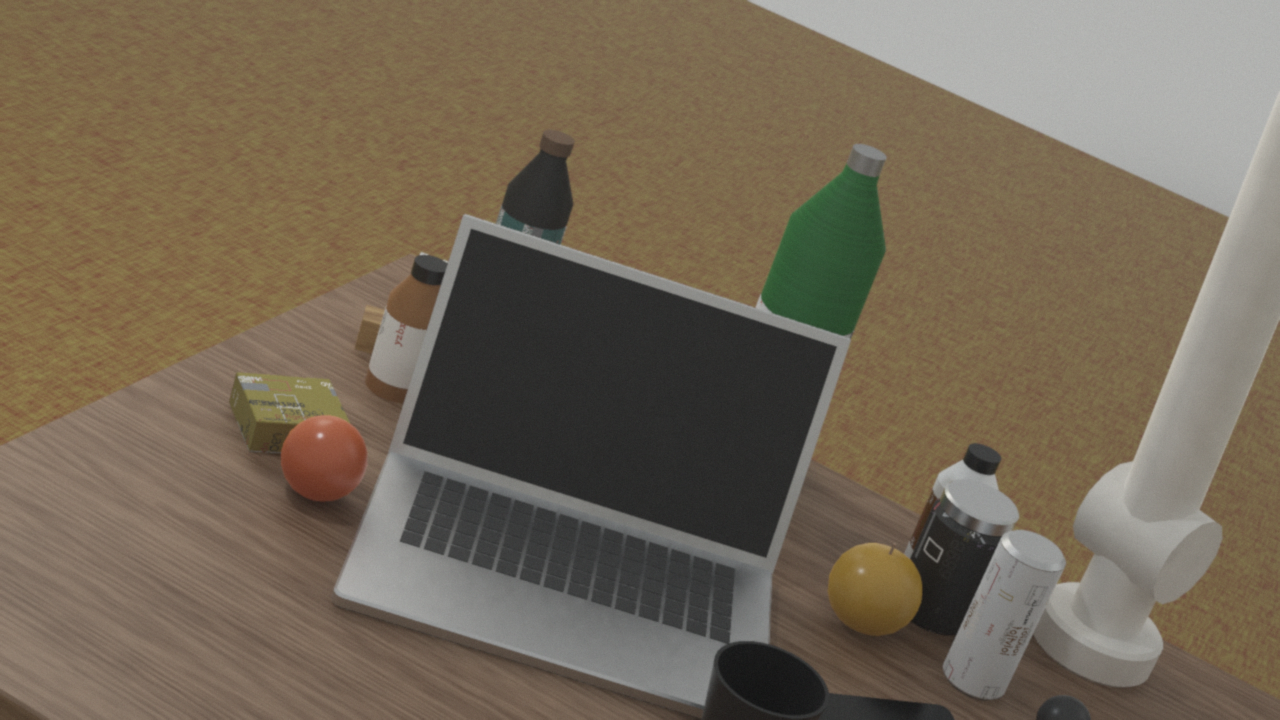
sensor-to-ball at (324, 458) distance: 1.57 meters
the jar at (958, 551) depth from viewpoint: 1.68 meters
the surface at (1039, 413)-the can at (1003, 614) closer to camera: The can at (1003, 614)
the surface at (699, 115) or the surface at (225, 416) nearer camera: The surface at (225, 416)
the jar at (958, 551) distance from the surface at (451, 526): 0.41 meters
